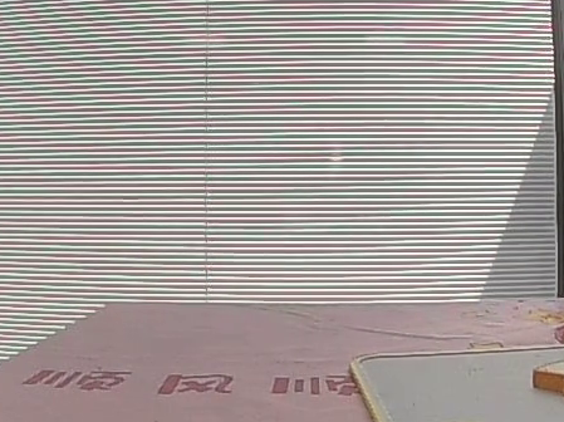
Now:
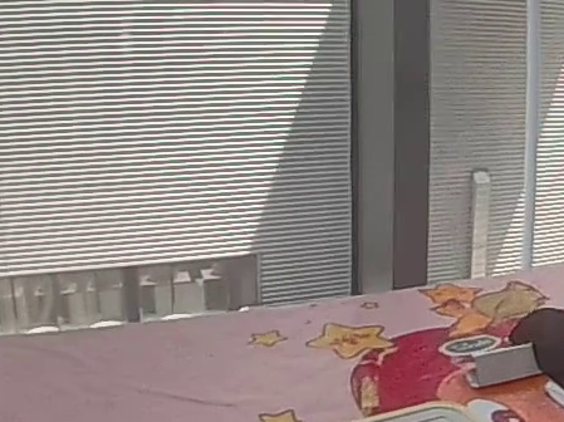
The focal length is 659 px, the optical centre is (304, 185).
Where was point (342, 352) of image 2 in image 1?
[547, 321]
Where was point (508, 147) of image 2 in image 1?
out of view
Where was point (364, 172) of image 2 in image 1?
out of view
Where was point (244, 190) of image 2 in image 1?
[456, 237]
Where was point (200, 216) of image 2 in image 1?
[414, 260]
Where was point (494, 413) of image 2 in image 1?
out of view
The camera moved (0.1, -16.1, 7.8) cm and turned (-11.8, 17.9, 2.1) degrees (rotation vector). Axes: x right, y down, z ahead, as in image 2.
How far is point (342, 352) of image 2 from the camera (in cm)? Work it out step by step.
In image 1: (547, 321)
Lens distortion: too large to triangulate
Estimated depth ≈ 60.8 cm
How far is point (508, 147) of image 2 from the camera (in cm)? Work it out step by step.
In image 1: out of view, so can't triangulate
Estimated depth ≈ 116.9 cm
